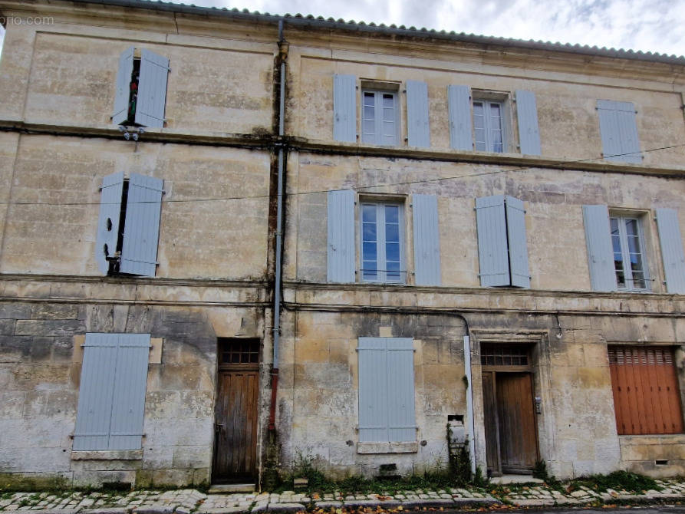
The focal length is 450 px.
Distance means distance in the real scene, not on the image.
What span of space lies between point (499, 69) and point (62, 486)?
401 inches

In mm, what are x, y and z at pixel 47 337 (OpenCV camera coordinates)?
(-4468, 1229, 6888)

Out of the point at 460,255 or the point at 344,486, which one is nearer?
the point at 344,486

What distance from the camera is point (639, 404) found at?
316 inches

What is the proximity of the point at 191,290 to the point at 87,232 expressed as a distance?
191cm

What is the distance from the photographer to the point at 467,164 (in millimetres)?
8322

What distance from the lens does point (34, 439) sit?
21.5ft

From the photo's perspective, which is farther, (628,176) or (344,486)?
(628,176)

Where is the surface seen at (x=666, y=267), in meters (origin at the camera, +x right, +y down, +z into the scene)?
(6.01, 0.19, 8.40)

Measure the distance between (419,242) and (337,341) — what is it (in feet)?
7.26

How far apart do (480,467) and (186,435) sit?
459 centimetres

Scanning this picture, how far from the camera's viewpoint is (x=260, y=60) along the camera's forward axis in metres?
8.26

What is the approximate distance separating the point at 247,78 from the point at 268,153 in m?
1.48

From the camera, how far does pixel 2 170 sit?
7.27m

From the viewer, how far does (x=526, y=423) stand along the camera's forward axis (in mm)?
7768

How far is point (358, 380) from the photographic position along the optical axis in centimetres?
728

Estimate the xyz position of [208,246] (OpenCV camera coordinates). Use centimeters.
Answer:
(-220, -17, 744)

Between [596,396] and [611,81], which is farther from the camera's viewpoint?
[611,81]

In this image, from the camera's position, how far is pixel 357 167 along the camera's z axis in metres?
8.05

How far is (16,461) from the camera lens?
6467mm

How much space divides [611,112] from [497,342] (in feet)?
17.2
